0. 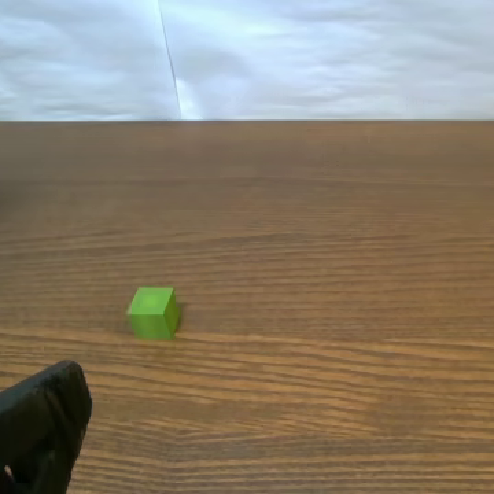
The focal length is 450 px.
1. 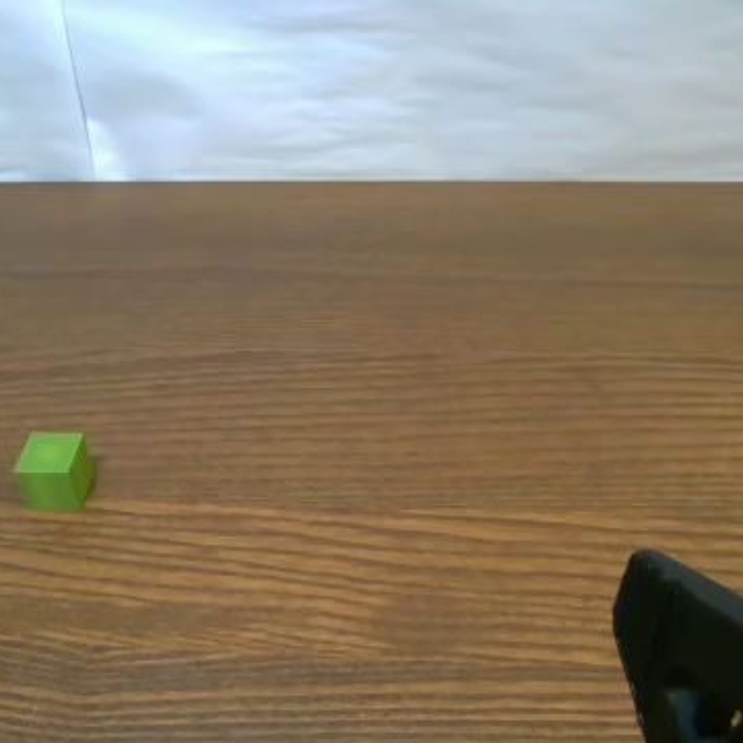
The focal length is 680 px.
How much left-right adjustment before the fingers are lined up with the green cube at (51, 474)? 0.11 meters to the left.
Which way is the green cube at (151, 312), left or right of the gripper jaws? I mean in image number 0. Left.
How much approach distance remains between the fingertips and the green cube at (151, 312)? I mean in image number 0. 0.18 meters.
